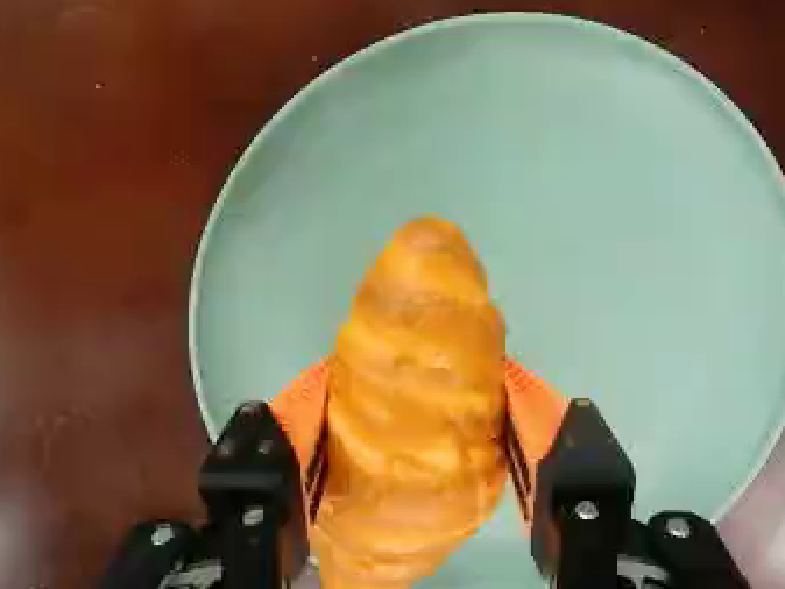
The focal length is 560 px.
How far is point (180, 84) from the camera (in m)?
0.222
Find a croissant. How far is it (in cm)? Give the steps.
Location: (418, 469)
Endpoints: (327, 410), (501, 427)
Size in pixels = √((501 − 327)² + (427 − 410)²) = 175 px
Physical size ≈ 5.2 cm
Depth = focal length × physical size / size in pixels = 560 × 5.2 / 175 = 16.6 cm
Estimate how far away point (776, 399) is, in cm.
23.9
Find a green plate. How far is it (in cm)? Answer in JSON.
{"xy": [623, 208], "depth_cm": 22.8}
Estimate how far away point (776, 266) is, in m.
0.228
